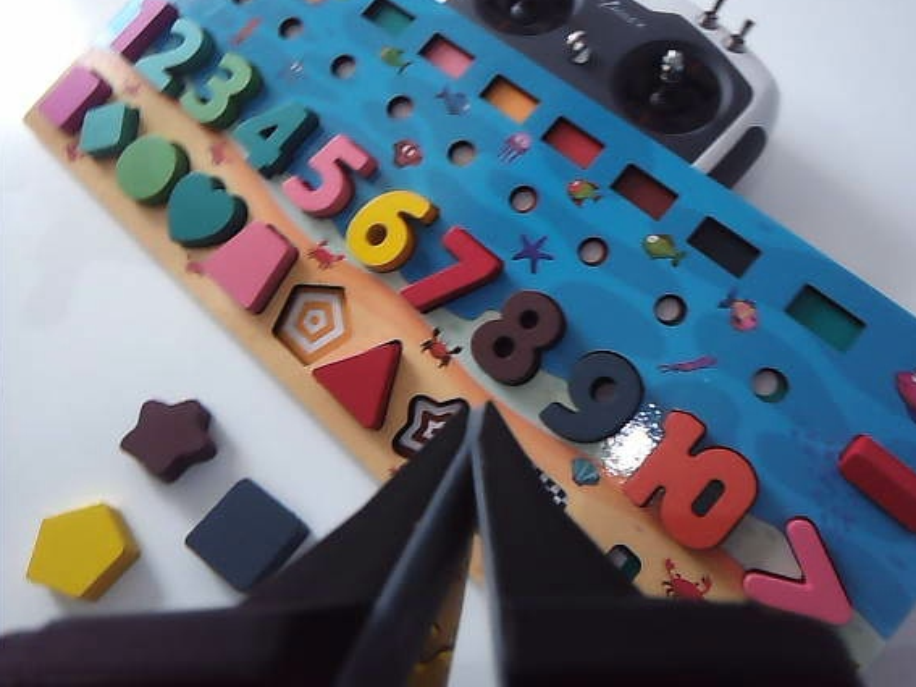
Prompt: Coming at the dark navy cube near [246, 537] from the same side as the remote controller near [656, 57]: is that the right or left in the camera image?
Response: right

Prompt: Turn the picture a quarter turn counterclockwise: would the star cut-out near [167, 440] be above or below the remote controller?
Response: below

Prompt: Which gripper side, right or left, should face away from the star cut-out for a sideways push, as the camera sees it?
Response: right

